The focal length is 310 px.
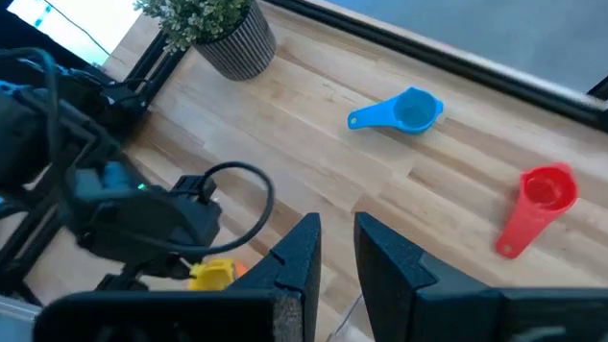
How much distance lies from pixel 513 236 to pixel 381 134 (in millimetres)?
231

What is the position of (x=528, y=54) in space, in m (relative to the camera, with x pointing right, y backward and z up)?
(0.956, -1.293, 0.496)

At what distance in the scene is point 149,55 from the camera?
661 millimetres

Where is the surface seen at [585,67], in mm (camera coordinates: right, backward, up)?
(1131, -1218, 415)

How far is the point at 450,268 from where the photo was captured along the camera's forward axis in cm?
6.6

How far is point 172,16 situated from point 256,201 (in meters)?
0.30

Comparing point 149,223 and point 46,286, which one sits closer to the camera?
point 149,223

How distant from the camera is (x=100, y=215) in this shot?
0.718 ft

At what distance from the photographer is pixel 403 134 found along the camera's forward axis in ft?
1.60

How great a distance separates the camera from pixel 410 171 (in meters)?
0.47

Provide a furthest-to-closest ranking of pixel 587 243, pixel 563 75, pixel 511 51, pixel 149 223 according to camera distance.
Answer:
1. pixel 511 51
2. pixel 563 75
3. pixel 587 243
4. pixel 149 223

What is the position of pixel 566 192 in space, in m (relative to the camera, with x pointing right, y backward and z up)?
(0.336, -0.387, -0.028)

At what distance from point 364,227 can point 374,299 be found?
0.065ft

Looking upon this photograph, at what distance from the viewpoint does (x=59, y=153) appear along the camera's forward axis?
0.24 m

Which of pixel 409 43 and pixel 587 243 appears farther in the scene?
pixel 409 43

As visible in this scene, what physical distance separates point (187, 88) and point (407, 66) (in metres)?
0.42

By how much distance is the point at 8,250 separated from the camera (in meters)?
0.62

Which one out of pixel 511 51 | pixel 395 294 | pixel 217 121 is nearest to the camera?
pixel 395 294

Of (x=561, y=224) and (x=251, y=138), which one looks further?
(x=251, y=138)

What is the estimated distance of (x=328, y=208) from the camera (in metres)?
0.49

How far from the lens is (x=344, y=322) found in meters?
0.44

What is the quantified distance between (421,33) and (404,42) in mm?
1096

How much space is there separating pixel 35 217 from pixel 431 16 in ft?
5.40
